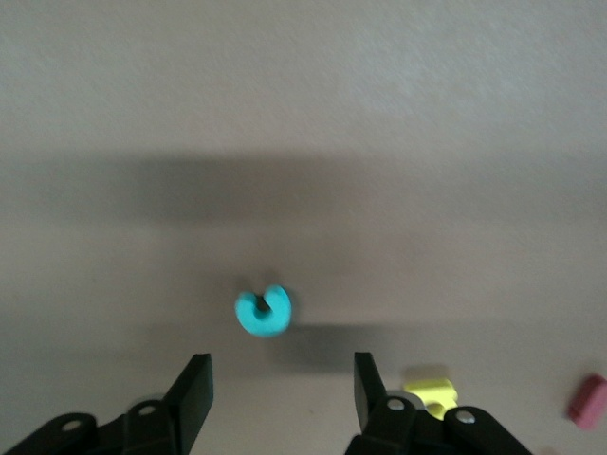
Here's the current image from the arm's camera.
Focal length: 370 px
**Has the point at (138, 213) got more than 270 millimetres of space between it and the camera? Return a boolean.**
false

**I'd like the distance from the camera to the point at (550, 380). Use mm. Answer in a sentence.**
That's 182 millimetres.

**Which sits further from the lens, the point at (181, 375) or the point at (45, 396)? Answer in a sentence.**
The point at (45, 396) sits farther back.

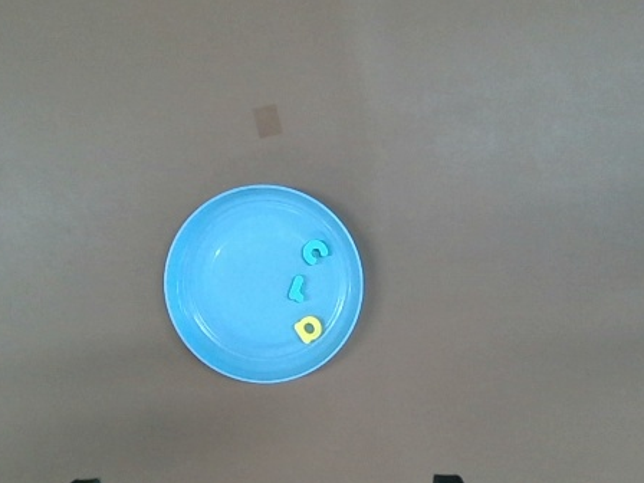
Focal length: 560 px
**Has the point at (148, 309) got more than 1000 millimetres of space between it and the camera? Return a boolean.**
false

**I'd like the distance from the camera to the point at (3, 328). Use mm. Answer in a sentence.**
That's 572 millimetres.

